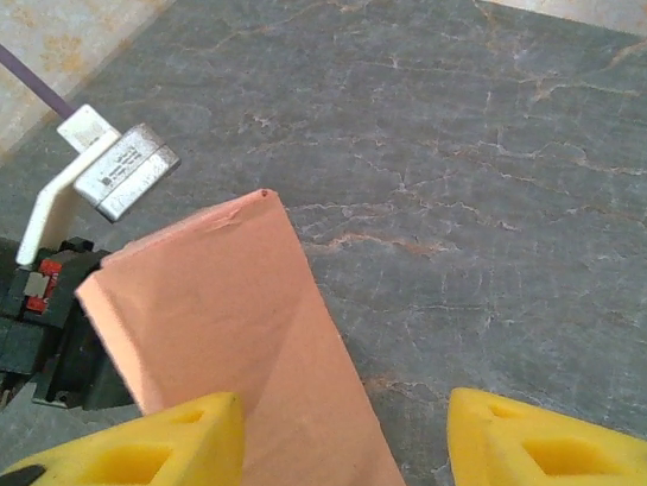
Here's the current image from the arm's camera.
The spot at pixel (547, 63) sits 374 mm from the camera.
The spot at pixel (283, 477) lies at a distance from the spot at pixel (547, 63) of about 388 mm.
Measured from the camera, the spot at pixel (354, 139) is 407 mm away.
The direct distance between the spot at pixel (175, 471) and the spot at pixel (165, 246) works out to 45 mm.
Seen from the camera, the spot at pixel (165, 246) lies at a depth of 95 mm.
The actual distance between the spot at pixel (170, 37) and the spot at pixel (354, 139) is close to 336 mm.
The distance between the camera and the spot at pixel (188, 84) comes out to 530 mm.
